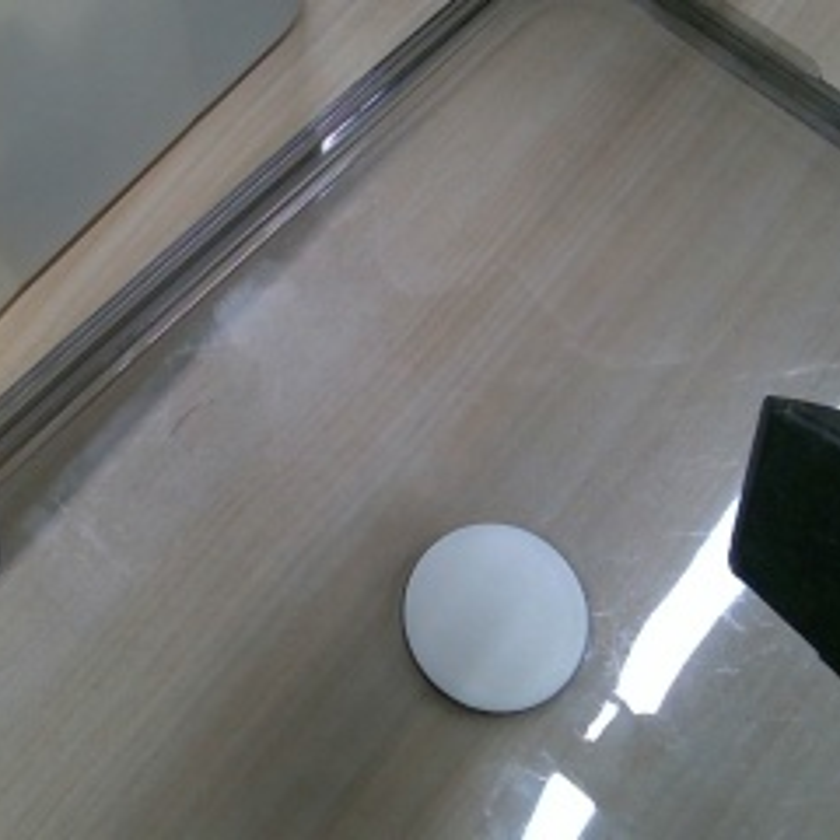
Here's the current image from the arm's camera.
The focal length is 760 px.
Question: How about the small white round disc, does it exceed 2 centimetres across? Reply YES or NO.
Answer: YES

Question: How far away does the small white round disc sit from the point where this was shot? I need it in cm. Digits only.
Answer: 14.7

